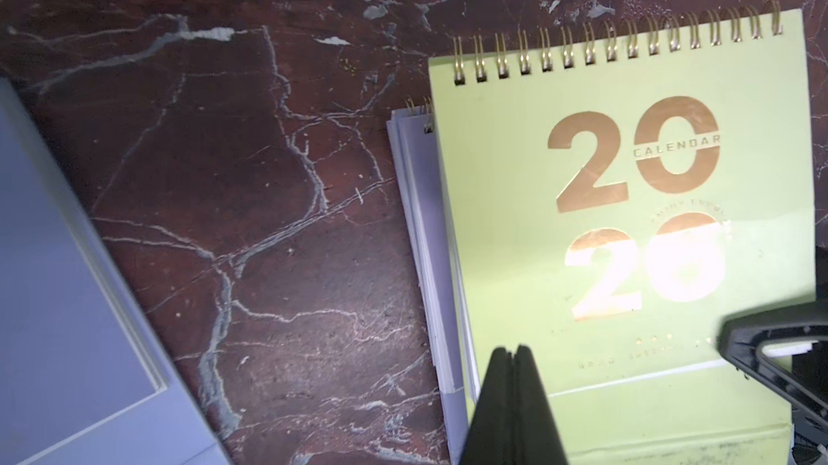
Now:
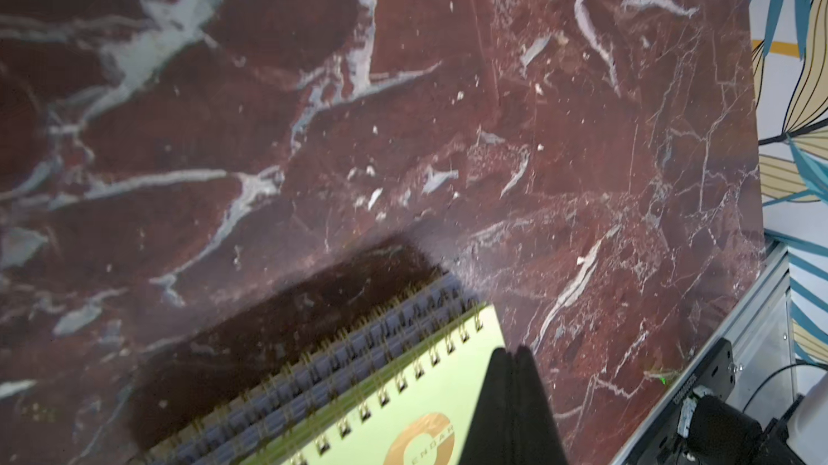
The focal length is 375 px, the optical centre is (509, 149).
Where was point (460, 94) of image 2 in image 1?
out of view
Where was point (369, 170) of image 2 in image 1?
out of view
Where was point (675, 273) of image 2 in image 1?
hidden
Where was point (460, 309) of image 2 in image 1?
hidden
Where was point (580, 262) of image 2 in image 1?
hidden
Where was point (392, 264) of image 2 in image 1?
hidden
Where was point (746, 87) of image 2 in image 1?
out of view
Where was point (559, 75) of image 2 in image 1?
out of view
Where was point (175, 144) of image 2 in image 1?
out of view
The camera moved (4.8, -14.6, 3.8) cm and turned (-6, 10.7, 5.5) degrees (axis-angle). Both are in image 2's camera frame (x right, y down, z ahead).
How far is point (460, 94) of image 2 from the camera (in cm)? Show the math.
Match in image 1: out of view, so can't triangulate
Depth: about 23.8 cm
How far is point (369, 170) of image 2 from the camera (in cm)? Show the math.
Match in image 1: out of view, so can't triangulate
Depth: about 20.8 cm
